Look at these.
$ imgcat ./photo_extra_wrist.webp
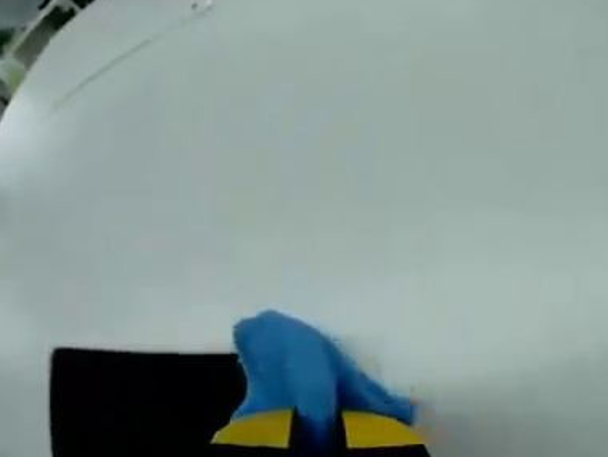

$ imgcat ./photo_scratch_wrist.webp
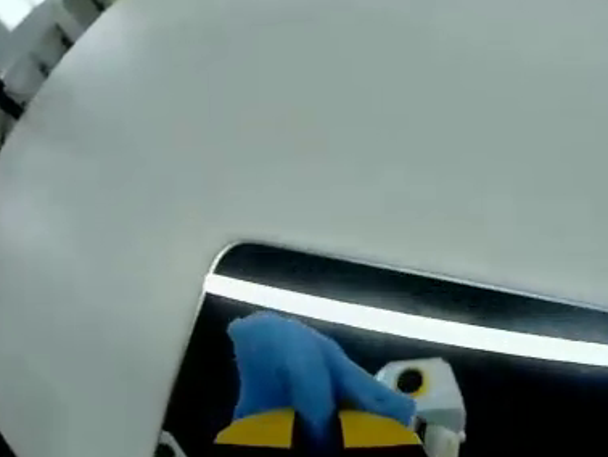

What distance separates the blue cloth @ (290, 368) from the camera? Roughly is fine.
10 cm
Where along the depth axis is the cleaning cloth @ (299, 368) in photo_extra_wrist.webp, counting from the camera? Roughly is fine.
11 cm
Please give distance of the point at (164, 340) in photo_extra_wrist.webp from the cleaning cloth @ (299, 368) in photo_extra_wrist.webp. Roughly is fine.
10 cm
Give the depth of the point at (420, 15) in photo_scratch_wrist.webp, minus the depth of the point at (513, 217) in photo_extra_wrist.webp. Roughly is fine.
9 cm
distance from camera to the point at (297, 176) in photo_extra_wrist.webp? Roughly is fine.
18 cm
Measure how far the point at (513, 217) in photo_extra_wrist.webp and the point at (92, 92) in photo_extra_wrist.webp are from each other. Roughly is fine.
45 cm
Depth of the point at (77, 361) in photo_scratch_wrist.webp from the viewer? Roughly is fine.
18 cm
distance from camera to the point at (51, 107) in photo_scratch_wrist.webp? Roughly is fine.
41 cm
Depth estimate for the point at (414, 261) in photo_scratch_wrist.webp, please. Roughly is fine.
15 cm
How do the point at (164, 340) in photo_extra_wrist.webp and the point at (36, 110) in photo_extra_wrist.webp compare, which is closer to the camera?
the point at (164, 340) in photo_extra_wrist.webp
